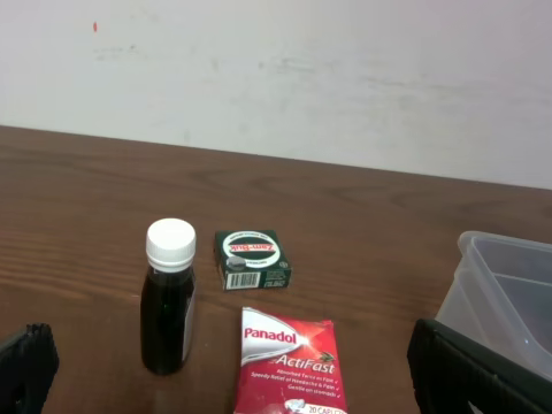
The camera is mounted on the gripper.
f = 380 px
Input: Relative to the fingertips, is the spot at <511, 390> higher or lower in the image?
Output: Lower.
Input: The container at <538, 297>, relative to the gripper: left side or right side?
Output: Right.
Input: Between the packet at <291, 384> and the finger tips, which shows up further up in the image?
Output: The finger tips.
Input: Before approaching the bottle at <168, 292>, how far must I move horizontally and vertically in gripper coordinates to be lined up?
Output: Left: 1.3 in, then down: 3.0 in.
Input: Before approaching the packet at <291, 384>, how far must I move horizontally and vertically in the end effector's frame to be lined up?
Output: Right: 1.7 in, then down: 5.1 in.
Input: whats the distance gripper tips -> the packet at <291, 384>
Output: 6.5 in.
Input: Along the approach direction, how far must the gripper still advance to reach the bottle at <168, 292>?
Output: 4.4 in.
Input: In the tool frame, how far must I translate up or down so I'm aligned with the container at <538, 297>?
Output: Down: 5.3 in.
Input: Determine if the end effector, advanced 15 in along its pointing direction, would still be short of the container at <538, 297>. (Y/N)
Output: N.
